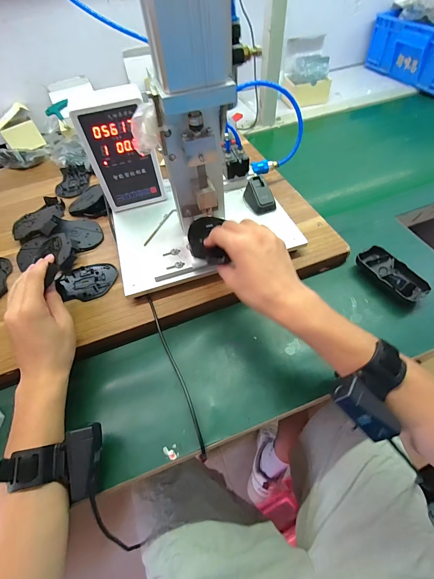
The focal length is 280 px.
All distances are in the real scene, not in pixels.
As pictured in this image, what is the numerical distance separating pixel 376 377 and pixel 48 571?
1.212 ft

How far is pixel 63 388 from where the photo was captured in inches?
13.18

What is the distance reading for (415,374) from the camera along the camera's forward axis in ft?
0.928

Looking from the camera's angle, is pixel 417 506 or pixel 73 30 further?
pixel 73 30

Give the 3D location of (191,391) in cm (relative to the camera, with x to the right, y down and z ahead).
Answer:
(-3.4, 13.9, 37.9)

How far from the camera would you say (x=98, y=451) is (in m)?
0.314

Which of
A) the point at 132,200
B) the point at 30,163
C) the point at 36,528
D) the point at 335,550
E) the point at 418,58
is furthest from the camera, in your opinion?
the point at 418,58

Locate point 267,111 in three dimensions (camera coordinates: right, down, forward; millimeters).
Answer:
(144, -504, 786)

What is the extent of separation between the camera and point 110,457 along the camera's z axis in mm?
335

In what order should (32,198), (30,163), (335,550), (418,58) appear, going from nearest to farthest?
(335,550)
(32,198)
(30,163)
(418,58)

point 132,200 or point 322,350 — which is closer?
point 322,350

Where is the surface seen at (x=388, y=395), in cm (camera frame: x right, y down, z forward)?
(17.6, 10.9, 28.6)

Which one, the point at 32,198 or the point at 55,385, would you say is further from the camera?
the point at 32,198

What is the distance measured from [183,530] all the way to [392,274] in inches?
19.49

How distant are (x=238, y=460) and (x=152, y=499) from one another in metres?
0.607

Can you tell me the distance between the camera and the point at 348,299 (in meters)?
0.450

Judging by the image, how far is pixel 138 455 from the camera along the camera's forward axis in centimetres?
33.7

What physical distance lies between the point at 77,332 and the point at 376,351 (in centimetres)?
39.4

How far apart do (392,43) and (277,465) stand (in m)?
1.356

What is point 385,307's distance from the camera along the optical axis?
436mm

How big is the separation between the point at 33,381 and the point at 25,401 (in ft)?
0.073

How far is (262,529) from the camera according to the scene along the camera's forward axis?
0.465 metres

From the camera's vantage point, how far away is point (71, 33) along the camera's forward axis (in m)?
0.731
